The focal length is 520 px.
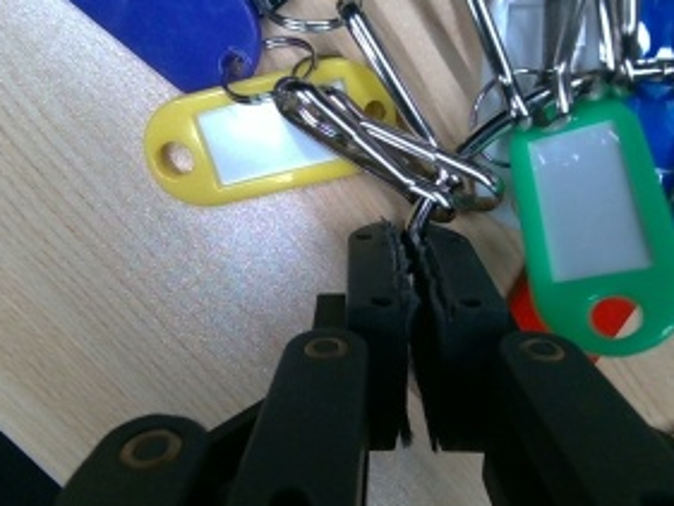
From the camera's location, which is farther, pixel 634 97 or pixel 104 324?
pixel 104 324

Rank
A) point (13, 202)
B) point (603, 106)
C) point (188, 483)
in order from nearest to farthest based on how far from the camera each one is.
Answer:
point (188, 483) → point (603, 106) → point (13, 202)

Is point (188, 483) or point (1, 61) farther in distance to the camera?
point (1, 61)

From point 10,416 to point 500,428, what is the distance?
116 mm

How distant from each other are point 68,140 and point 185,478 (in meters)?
0.080

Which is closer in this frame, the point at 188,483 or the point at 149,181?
the point at 188,483

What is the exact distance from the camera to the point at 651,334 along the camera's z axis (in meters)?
0.081

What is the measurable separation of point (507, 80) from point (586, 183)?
0.024 meters

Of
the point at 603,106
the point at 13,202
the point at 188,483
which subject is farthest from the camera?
the point at 13,202

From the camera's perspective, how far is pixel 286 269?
0.111 m

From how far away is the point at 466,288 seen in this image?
0.078 meters

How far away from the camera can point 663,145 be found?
9.4cm

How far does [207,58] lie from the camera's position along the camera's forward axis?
9.7cm

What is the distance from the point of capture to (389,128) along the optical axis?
95 millimetres

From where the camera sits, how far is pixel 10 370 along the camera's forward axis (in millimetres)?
123

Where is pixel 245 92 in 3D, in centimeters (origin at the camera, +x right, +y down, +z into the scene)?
(-1.7, -3.0, 9.7)

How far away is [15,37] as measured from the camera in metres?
0.101

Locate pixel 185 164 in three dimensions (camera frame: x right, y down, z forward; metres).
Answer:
(-0.030, -0.018, 0.105)

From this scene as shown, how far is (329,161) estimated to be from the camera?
10.1 centimetres

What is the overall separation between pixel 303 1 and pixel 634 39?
0.195 feet

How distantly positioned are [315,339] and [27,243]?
76mm

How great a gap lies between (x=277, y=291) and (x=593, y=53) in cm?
7.7

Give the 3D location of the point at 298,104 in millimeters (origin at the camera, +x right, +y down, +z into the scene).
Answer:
(-7, -27, 94)
